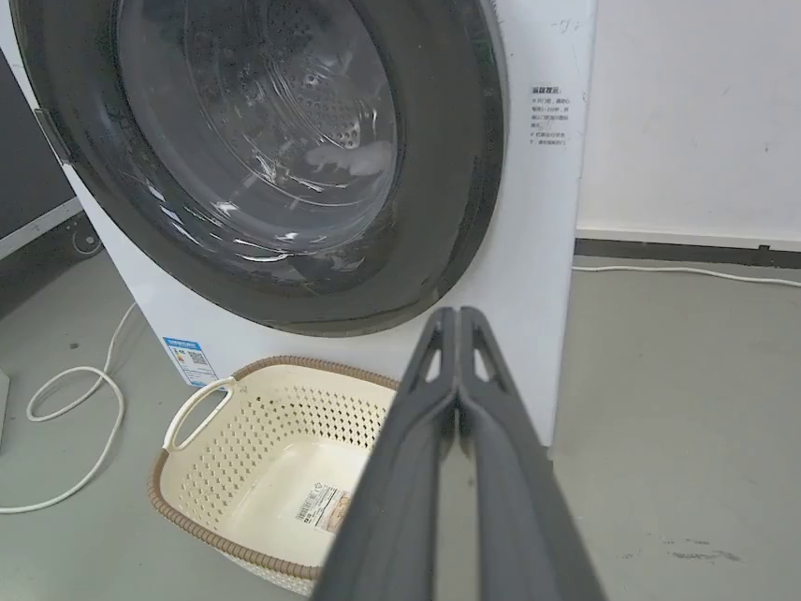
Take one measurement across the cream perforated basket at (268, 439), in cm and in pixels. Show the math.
True size ≈ 25.4 cm
Edges: (221, 552), (303, 358)
Size in pixels = √((303 - 221)² + (552 - 358)²) = 211 px
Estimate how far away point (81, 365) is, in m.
0.889
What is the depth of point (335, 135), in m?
0.469
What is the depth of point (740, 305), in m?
0.867
